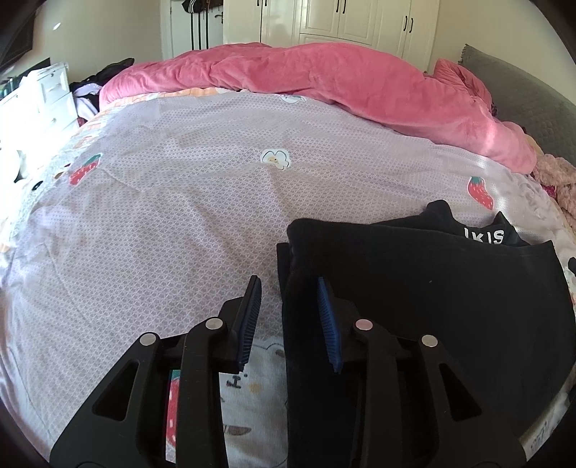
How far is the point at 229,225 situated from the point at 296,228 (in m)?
0.059

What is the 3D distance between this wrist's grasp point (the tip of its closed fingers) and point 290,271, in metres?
0.010

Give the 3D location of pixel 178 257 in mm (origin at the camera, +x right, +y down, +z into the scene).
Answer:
(-80, 21, 148)

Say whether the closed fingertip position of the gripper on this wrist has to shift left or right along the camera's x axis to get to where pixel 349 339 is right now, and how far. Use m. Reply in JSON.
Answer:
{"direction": "right", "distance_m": 0.023}

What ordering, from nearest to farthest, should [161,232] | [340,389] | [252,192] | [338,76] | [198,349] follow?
[198,349], [340,389], [161,232], [252,192], [338,76]

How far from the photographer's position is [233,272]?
148mm

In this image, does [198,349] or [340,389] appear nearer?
[198,349]

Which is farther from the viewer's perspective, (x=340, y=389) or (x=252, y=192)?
(x=252, y=192)

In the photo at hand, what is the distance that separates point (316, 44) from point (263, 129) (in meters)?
0.310

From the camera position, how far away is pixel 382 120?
13.00 inches

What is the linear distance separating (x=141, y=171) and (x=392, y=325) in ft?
0.903

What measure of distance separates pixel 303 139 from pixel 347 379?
0.847 feet

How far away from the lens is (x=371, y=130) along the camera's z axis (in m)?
0.314

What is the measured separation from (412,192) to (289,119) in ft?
0.651

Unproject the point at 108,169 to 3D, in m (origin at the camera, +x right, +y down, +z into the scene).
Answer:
(-0.227, -0.076, 0.206)

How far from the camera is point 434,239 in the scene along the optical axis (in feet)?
0.513

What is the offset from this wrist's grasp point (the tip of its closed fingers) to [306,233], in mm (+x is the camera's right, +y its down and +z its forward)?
(12, -32, 9)

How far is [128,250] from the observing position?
14.4cm

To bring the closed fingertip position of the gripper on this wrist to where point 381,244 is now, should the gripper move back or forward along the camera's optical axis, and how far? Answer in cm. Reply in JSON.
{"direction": "forward", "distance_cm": 1.9}

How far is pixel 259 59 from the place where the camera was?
40.9cm

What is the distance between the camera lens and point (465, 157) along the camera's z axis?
0.304 m

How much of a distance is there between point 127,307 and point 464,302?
0.254 meters

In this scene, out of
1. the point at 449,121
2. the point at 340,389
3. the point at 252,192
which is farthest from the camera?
the point at 449,121

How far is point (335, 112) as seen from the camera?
333 millimetres

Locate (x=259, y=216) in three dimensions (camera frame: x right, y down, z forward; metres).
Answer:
(-0.023, -0.011, 0.180)

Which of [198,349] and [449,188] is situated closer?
[198,349]

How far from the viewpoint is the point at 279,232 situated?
0.173 metres
